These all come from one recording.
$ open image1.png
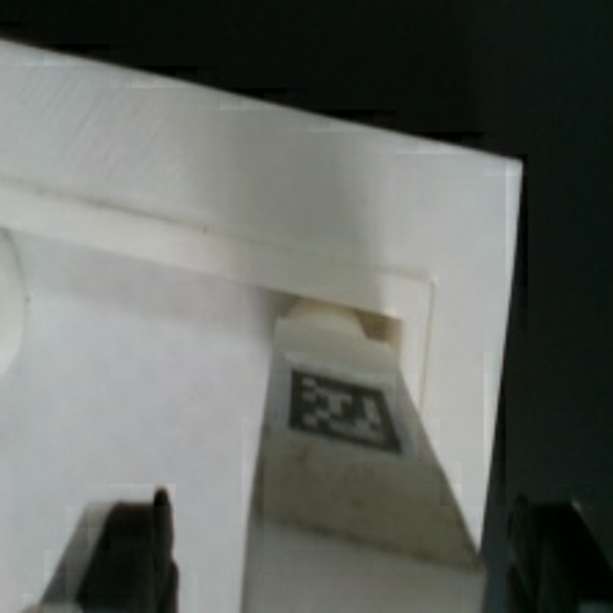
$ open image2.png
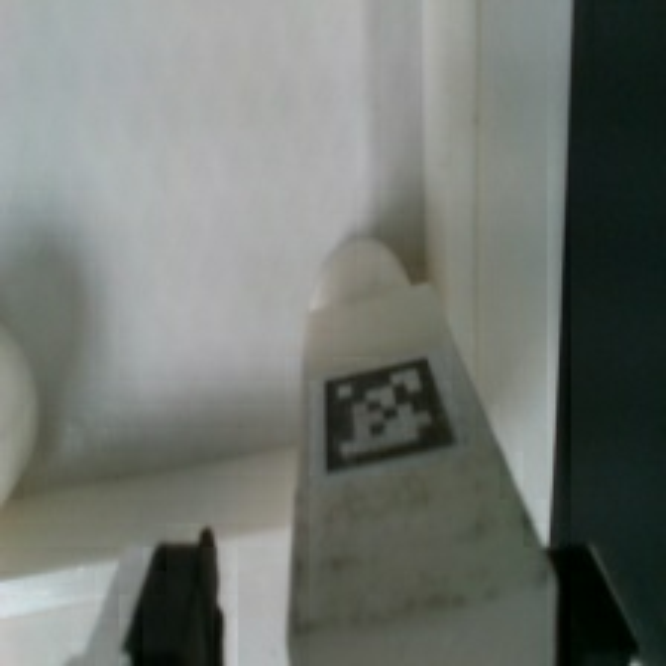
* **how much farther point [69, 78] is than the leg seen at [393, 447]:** 5 cm
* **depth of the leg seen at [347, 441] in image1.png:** 7 cm
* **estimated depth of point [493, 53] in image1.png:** 13 cm
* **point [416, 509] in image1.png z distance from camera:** 6 cm
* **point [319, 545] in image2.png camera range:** 6 cm
